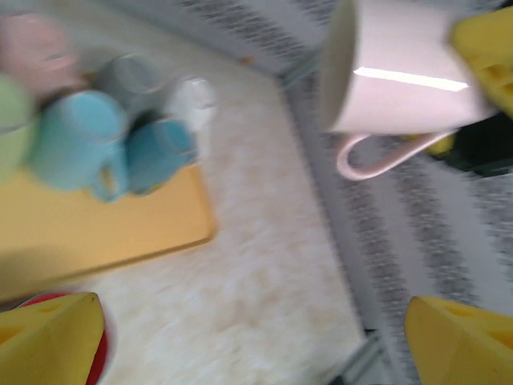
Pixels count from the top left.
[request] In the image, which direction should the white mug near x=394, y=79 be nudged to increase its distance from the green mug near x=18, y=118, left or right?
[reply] right
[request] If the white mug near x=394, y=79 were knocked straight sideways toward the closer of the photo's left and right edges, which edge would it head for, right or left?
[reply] right
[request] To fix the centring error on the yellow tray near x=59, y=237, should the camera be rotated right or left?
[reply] left
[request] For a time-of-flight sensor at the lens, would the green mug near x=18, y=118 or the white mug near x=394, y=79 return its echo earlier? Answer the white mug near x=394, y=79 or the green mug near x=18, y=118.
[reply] the white mug
